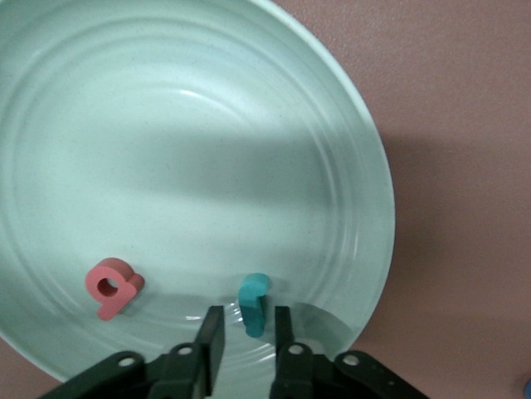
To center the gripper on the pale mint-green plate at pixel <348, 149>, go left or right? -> Going by the photo, right.
